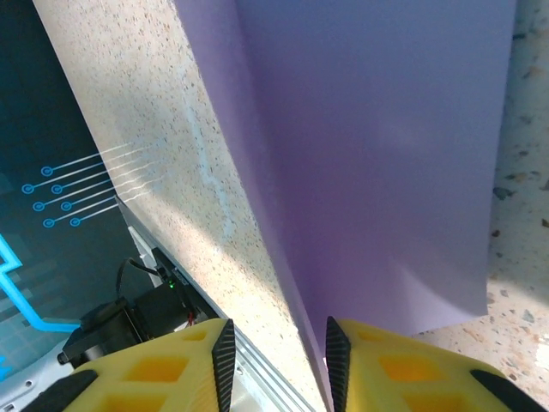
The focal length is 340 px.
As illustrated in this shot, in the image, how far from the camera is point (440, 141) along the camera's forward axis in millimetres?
83

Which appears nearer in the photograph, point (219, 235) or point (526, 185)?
point (526, 185)

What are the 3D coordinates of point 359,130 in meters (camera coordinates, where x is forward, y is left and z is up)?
(0.100, -0.025, 0.024)

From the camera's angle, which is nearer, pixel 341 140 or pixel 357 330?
pixel 357 330

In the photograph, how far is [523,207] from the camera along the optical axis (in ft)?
0.256

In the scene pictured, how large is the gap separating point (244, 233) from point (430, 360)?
6.47 inches

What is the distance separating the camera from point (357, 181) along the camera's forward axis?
10.9 cm

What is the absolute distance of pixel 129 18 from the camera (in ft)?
0.717

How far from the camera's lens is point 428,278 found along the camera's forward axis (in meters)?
0.105

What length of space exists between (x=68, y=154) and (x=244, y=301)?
0.496 meters

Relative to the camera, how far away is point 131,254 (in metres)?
0.745

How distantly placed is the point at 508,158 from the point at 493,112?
0.038 feet

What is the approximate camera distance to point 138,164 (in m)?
0.382

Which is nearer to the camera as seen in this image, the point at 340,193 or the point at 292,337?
the point at 340,193

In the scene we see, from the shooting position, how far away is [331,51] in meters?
0.095

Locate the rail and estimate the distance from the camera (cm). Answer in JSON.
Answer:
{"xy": [257, 378], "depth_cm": 36.9}

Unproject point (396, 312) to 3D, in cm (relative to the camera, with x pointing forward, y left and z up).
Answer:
(12.1, -4.4, -3.7)

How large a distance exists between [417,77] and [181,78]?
0.152 meters
